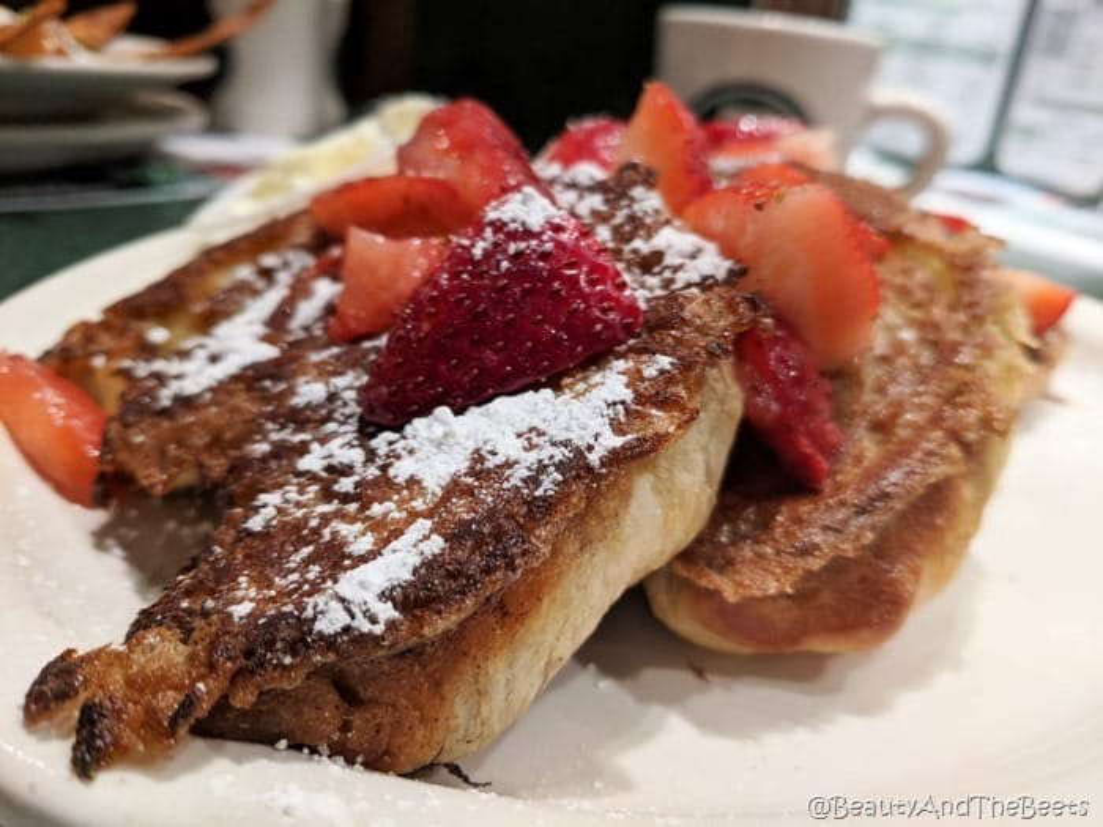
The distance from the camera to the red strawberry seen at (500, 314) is 20.9 cm.
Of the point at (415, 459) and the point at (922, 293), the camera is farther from the point at (922, 293).
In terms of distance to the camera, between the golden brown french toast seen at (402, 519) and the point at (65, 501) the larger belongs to the point at (65, 501).
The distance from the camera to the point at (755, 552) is 21.8 cm.
